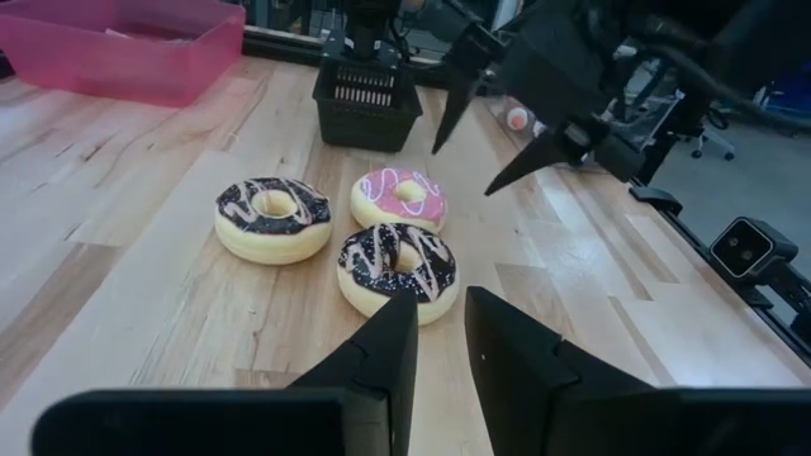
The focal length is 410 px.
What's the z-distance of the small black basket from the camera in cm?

approximately 55cm

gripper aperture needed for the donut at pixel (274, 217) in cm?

approximately 8cm

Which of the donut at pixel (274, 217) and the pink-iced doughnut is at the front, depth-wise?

the donut

